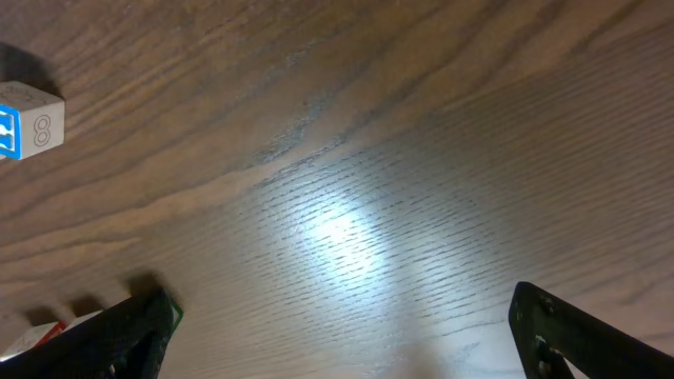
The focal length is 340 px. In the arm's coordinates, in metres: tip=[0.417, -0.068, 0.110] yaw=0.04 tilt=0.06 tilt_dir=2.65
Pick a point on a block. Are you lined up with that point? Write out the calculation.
Block: at (32, 108)
Where the gripper would land: (345, 168)
Error right in the picture ≈ -0.168 m
Error up in the picture ≈ 0.037 m
Picture right, in the arm's axes = (cos(yaw), sin(yaw)) = (cos(0.04), sin(0.04)) = (0.999, 0.040)
Picture up, in the arm's axes = (-sin(yaw), cos(yaw)) = (-0.040, 0.999)
Move = error right × picture right + error up × picture up = -0.168 × (0.999, 0.040) + 0.037 × (-0.040, 0.999) = (-0.169, 0.030) m
Goal = tip + move = (0.417, -0.068) + (-0.169, 0.030) = (0.248, -0.038) m
Length of the move = √((-0.169)² + 0.030²) = 0.172 m
Lined up (within 0.02 m)? 0.172 ≥ 0.02, so no
